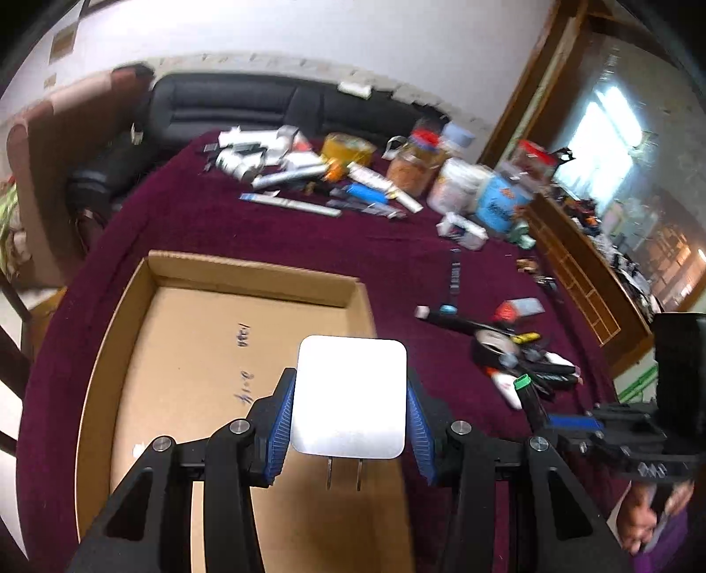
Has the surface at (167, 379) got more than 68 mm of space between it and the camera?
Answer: yes
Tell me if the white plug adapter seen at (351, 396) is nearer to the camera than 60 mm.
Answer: no
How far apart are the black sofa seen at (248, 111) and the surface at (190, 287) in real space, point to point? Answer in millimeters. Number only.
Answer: 1329
